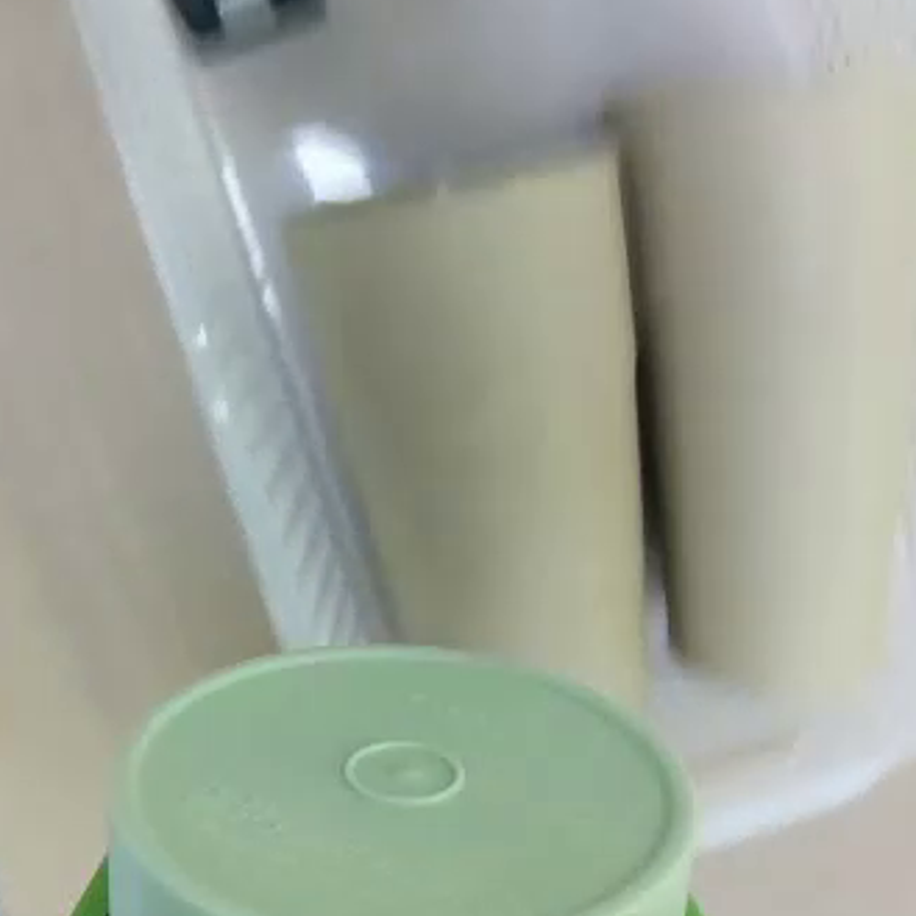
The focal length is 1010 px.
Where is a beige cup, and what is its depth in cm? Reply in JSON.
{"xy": [471, 332], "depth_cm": 20.9}
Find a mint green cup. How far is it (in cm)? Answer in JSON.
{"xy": [405, 867], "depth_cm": 9.0}
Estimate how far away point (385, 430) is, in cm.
22.5
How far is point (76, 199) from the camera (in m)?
0.289
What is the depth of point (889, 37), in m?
0.264
